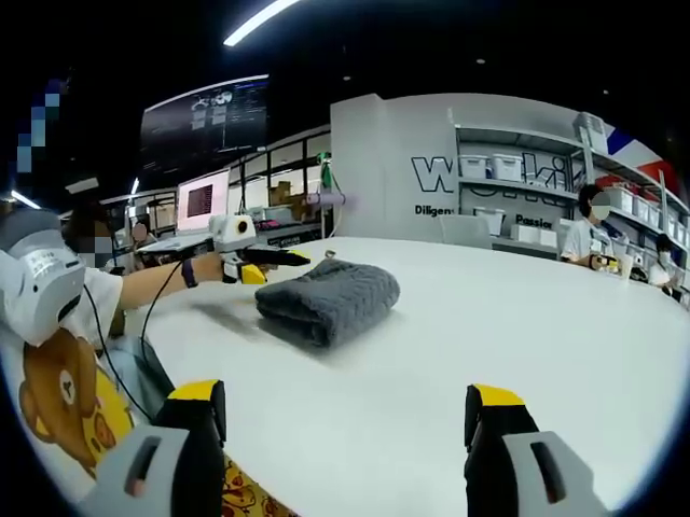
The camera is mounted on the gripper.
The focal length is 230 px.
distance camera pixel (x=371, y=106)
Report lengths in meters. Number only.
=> 2.38
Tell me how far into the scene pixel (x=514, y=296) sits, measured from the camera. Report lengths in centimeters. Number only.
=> 42
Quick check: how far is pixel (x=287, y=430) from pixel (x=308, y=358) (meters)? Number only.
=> 0.12
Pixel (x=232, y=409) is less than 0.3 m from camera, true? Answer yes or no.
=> yes
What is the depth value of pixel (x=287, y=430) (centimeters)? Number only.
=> 17
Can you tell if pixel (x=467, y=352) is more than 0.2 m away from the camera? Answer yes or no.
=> yes
